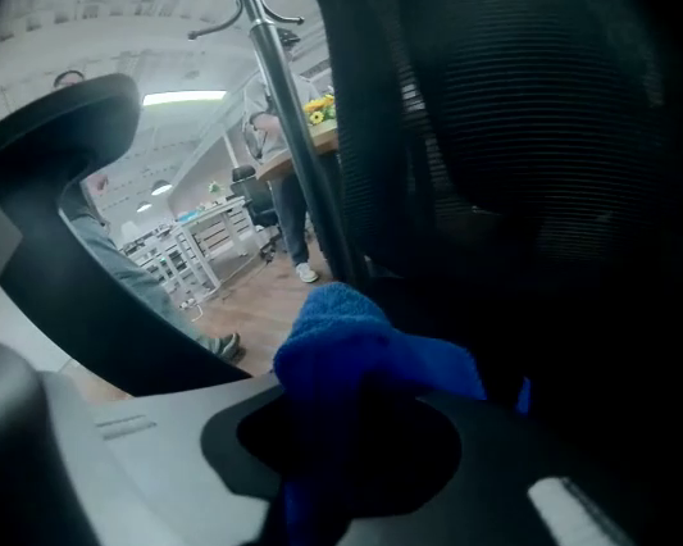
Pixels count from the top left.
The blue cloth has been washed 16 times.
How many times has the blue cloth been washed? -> 16 times
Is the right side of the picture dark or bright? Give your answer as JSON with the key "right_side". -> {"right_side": "dark"}
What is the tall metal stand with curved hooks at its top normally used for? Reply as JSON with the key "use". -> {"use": "hanging coats, hats or bags"}
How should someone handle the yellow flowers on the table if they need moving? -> Gently, without crushing the petals
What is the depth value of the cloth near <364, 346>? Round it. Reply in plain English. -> The cloth near <364, 346> sits about 0.08m away.
